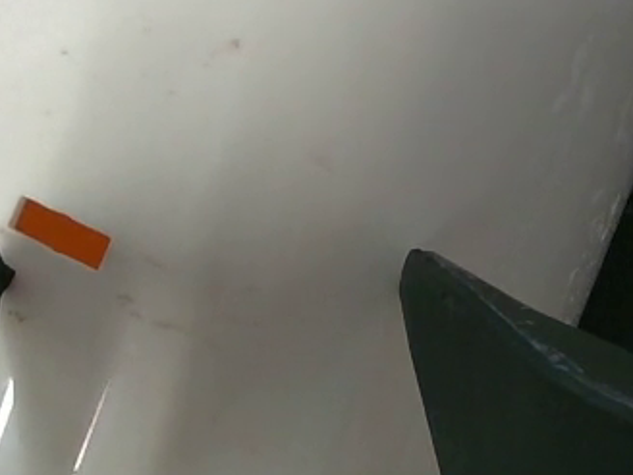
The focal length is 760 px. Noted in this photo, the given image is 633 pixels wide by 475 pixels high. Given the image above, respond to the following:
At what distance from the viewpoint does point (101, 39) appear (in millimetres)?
146

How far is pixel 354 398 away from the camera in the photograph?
16.1 centimetres

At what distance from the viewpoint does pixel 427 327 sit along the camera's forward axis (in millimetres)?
138

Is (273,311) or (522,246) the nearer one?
(273,311)

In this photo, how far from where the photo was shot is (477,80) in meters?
0.162

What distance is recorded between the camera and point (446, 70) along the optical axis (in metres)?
0.158

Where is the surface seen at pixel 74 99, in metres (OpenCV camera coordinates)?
(-0.049, -0.028, 0.146)

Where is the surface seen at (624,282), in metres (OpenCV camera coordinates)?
(0.121, 0.017, 0.321)

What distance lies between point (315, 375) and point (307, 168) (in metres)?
0.042

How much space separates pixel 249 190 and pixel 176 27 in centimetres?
3.5

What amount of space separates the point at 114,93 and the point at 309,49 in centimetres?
4.0

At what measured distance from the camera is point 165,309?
145 mm

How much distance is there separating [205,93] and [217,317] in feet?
0.143

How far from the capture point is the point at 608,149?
0.644 feet

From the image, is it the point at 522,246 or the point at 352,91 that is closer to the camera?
the point at 352,91

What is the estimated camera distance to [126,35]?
14.5 centimetres

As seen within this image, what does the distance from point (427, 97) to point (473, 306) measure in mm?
57

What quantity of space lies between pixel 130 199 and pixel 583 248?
0.117 m

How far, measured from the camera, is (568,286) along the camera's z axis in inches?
7.79

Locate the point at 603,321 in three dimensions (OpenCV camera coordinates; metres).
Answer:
(0.114, 0.033, 0.323)
